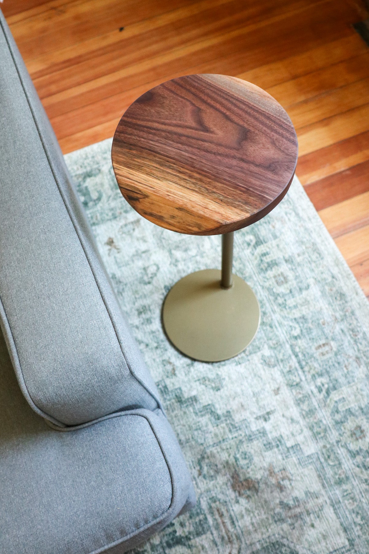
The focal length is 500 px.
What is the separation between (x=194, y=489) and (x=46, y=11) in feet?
6.06

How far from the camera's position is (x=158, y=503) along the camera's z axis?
2.73ft

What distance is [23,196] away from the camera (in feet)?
2.90

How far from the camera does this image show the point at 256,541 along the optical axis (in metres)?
1.13

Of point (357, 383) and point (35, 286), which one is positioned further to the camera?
point (357, 383)

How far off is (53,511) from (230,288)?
2.39ft

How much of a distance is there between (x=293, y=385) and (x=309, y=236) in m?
0.44

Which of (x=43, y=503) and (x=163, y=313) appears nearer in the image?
(x=43, y=503)

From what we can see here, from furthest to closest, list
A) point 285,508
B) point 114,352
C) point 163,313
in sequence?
point 163,313 → point 285,508 → point 114,352

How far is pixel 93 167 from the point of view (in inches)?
63.1

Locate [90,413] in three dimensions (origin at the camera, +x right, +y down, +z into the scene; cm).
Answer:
(-16, 23, 85)

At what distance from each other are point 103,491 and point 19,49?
1.72m

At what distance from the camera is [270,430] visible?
1232mm

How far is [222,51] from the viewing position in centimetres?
180

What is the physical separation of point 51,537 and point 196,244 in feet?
2.88

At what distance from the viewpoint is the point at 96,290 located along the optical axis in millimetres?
820

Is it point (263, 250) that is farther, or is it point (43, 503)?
point (263, 250)

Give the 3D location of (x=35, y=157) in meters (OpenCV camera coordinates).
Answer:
(-0.28, -0.22, 0.91)

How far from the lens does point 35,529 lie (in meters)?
0.81

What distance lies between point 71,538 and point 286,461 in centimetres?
57

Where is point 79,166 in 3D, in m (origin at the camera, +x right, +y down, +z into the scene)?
(-0.34, -0.36, 1.61)

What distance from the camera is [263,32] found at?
5.97 feet

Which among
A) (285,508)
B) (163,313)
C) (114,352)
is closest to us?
(114,352)
